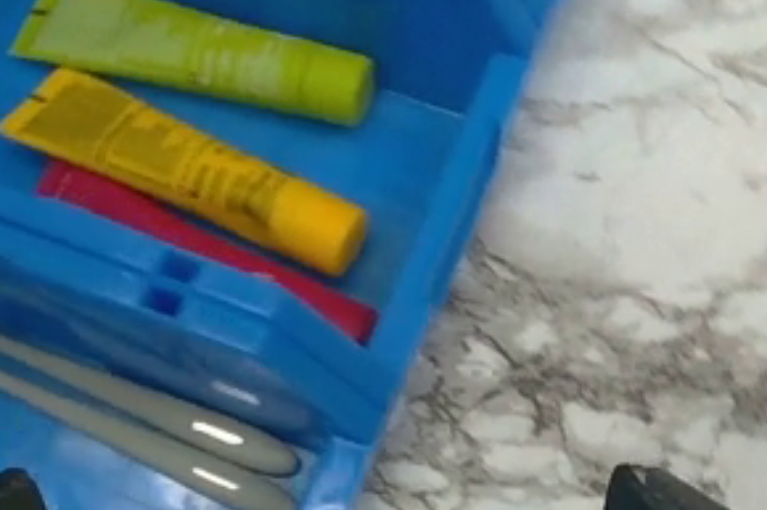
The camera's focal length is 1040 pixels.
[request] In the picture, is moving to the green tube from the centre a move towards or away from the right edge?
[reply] away from
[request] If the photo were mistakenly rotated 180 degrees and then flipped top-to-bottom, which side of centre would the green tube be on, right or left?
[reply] right
